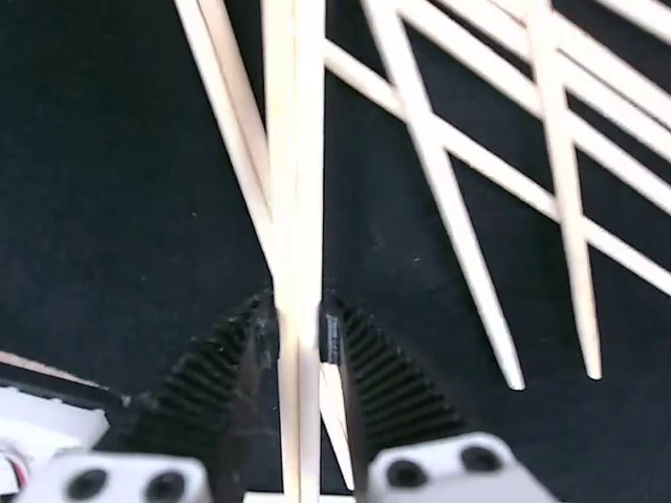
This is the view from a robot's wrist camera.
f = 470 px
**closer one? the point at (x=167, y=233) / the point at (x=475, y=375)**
the point at (x=167, y=233)

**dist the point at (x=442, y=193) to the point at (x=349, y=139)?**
3.3 cm

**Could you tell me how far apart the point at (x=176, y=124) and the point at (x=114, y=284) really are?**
6.0 cm

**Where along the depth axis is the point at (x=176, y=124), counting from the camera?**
13.7 cm

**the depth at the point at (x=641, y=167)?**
14.2 cm

